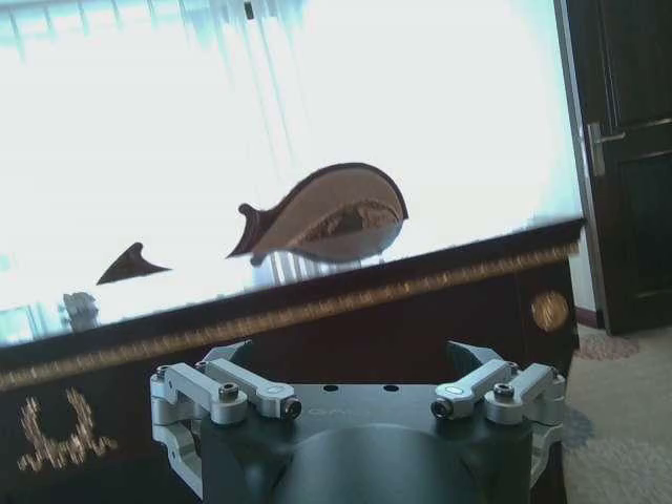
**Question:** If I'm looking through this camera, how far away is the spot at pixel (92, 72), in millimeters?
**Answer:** ~2003 millimeters

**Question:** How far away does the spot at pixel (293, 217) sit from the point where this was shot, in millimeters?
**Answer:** ~1728 millimeters

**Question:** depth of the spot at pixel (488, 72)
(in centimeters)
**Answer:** ~220.2 centimeters

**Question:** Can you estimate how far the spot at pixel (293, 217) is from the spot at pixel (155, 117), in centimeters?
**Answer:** ~94.6 centimeters

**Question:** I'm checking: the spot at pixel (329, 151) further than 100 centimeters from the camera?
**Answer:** Yes

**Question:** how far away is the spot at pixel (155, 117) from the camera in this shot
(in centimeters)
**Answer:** ~203.8 centimeters

